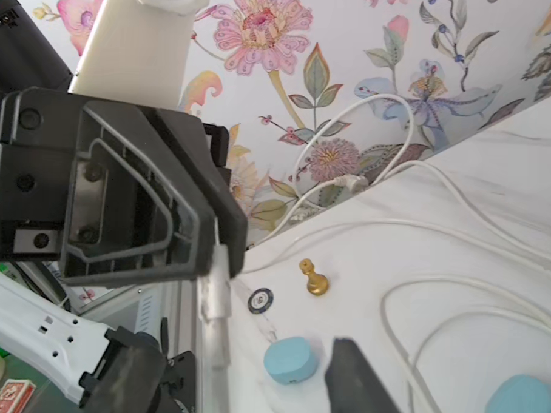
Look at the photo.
Give me the direct distance from the spot at pixel 47,10 to the spot at pixel 48,117. [centimeters] Round it. 53 cm
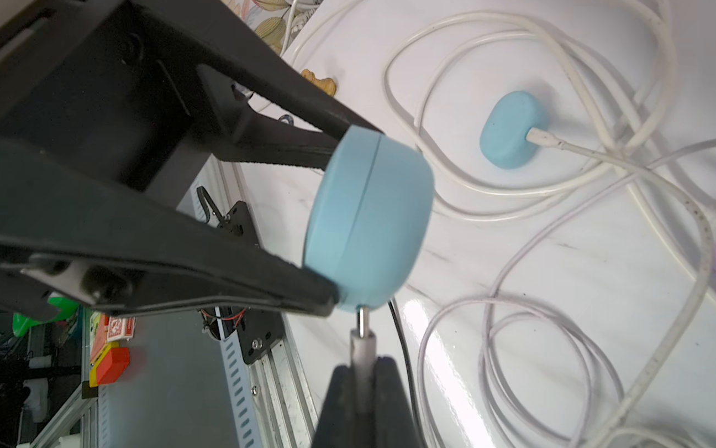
Give me the direct distance from the spot at pixel 93,391 to the light-blue rounded plastic earbud case seen at 370,212. [centimeters] Round it. 86 cm
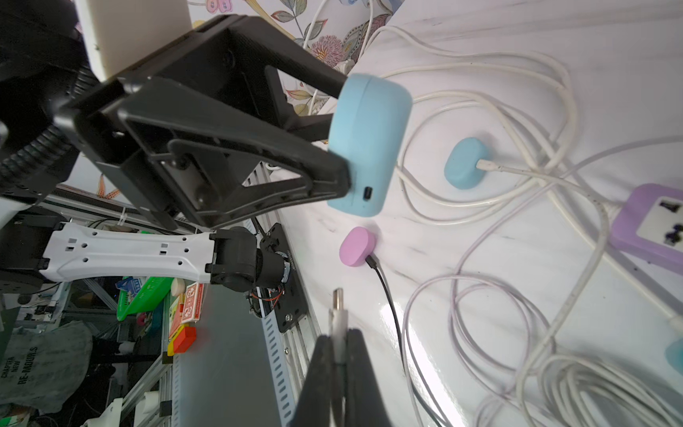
Give me the direct distance from the white plug seen at 337,309 to the port seen at 367,192. [centimeters] Round it. 4 cm
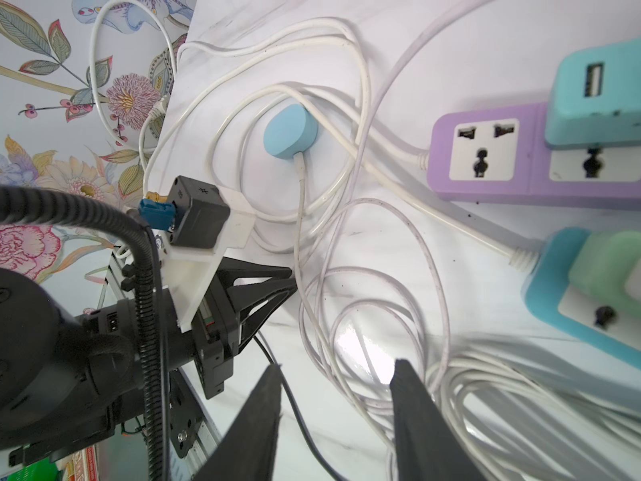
Give me the direct distance from the teal strip seen at 617,324 to the spot at pixel 89,234. [centimeters] Round it. 76 cm
